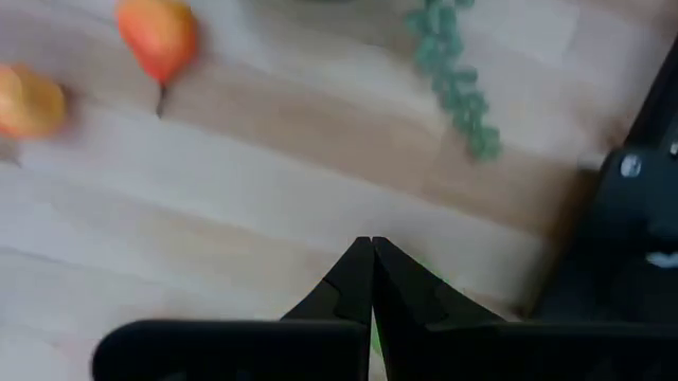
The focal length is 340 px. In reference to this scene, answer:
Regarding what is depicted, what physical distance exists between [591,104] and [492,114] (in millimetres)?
56

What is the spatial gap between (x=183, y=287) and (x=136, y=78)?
11.0cm

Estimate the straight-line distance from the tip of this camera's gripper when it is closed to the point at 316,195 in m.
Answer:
0.080

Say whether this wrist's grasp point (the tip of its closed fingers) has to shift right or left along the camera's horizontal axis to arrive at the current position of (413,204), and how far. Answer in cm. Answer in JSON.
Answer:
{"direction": "right", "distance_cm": 3.0}

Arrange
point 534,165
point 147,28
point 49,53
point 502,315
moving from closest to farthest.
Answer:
1. point 147,28
2. point 49,53
3. point 534,165
4. point 502,315

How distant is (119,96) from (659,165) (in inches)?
10.45

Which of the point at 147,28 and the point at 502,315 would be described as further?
the point at 502,315

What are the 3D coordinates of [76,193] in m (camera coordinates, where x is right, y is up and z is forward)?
(-0.132, 0.000, 0.173)

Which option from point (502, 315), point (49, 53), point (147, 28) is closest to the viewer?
point (147, 28)

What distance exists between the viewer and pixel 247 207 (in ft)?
0.597

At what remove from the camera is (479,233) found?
196 millimetres

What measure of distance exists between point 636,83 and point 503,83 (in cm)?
7.4

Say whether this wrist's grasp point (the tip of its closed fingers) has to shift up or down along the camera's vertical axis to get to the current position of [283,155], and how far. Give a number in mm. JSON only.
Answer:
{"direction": "up", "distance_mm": 38}

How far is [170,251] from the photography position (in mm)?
184

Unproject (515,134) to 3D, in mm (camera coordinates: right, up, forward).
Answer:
(93, 31, 183)

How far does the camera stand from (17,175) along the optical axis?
0.168 m

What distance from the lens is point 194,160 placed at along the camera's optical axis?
174 millimetres

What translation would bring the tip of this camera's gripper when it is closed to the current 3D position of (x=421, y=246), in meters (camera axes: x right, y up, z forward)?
(0.035, -0.011, 0.086)

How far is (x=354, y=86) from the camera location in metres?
0.172

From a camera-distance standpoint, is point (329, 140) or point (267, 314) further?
point (267, 314)

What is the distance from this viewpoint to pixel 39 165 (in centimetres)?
16.8

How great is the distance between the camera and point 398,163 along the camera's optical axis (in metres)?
0.183

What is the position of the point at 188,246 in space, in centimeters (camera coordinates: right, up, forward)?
(-8.1, -2.8, 18.4)

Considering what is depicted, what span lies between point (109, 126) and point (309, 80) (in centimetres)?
10.0

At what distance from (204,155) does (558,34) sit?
0.618 feet

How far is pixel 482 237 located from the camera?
0.647 feet

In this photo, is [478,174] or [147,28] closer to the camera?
[147,28]
